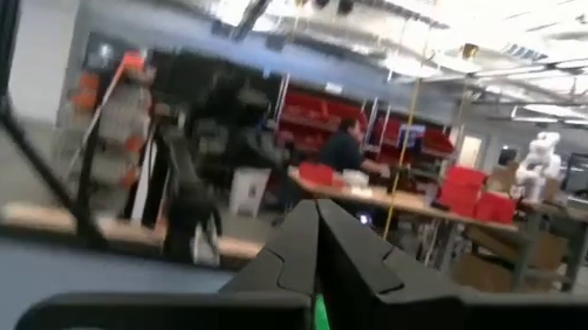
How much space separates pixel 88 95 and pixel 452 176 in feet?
8.433

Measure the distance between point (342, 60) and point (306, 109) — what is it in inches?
37.44

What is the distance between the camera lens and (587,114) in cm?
467.8

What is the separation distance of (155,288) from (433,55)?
482.0 cm

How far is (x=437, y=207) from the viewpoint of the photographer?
2.759 m

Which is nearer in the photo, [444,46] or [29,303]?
[29,303]

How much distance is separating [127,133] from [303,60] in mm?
2729

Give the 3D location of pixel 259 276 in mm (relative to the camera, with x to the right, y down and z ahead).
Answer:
(-6, 18, 63)

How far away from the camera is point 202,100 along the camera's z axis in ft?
2.073

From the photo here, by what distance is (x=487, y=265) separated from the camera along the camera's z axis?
3207 millimetres

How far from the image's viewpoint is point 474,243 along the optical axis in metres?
3.385

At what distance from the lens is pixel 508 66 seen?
4.700 meters

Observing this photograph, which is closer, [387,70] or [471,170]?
[471,170]

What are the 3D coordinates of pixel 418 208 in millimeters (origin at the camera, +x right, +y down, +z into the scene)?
(833, 293, 2600)

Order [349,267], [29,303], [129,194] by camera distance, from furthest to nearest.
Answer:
[129,194]
[29,303]
[349,267]

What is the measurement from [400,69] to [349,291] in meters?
5.063

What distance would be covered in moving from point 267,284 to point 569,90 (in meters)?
5.754

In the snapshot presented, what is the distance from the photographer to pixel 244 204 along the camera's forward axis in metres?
3.977

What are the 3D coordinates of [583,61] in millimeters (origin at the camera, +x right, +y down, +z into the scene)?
(3181, -1143, 4242)

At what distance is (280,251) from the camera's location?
73mm

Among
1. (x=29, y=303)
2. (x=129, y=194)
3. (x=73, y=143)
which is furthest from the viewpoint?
(x=129, y=194)

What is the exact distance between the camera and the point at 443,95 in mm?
4815
